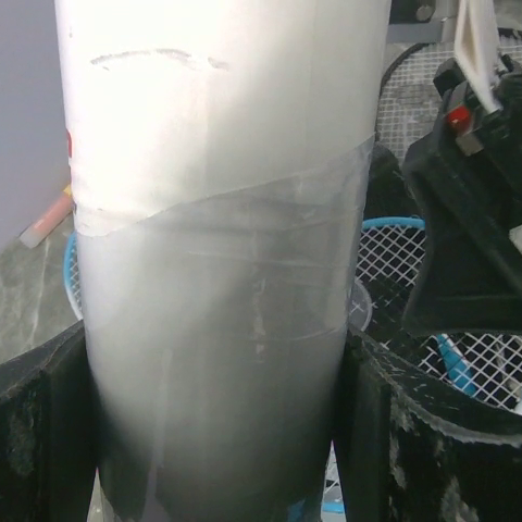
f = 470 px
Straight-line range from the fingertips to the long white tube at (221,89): 0.088m.
